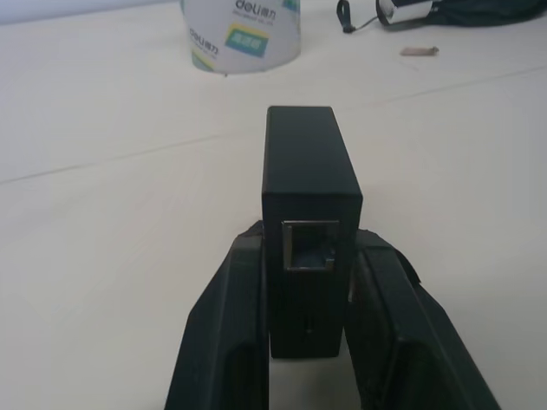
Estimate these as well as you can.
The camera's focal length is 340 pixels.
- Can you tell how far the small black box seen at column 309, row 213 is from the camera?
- From the viewpoint of this photo, the small black box seen at column 309, row 213 is 0.070 metres away.
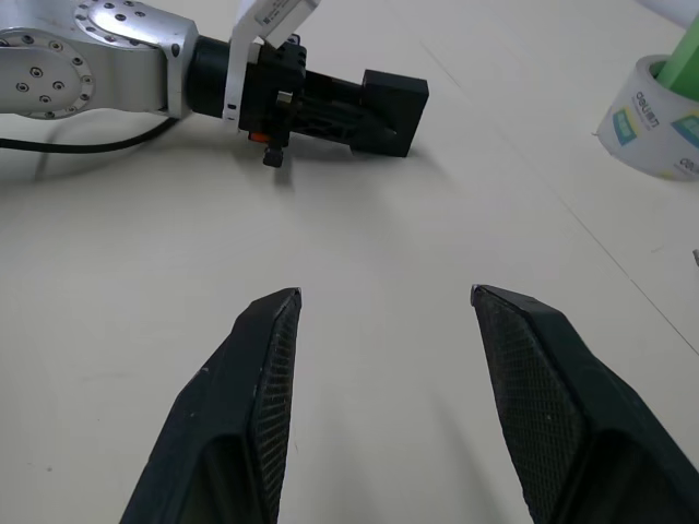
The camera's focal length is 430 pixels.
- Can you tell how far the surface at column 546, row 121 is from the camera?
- From the viewpoint of this photo, the surface at column 546, row 121 is 0.405 metres away.
